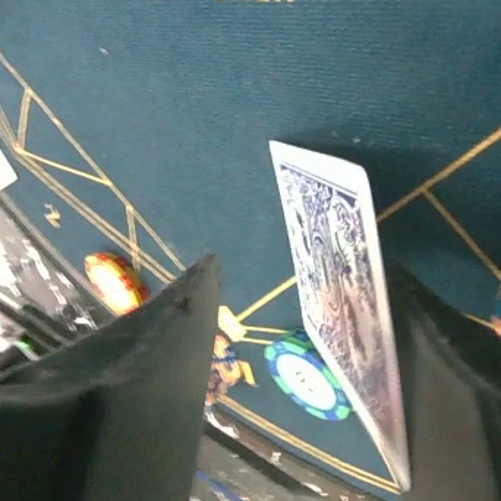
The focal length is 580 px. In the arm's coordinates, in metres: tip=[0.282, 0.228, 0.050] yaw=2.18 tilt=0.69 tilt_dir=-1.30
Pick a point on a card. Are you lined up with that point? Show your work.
Card: pixel (323, 188)
Where the gripper would land if lowered vertically: (323, 247)
Error right in the image ≈ -0.002 m
Error up in the image ≈ 0.018 m
Image right, in the arm's axes = (cos(yaw), sin(yaw)) = (cos(2.18), sin(2.18)) = (-0.572, 0.820)
Image up, in the arm's axes = (-sin(yaw), cos(yaw)) = (-0.820, -0.572)
Move = error right * image right + error up * image up = -0.002 * (-0.572, 0.820) + 0.018 * (-0.820, -0.572) = (-0.014, -0.012) m
New position = tip + move = (0.282, 0.228) + (-0.014, -0.012) = (0.268, 0.216) m
Length of the move = sqrt((-0.014)^2 + (-0.012)^2) = 0.018 m
Lined up (within 0.02 m)? 0.018 < 0.02, so yes
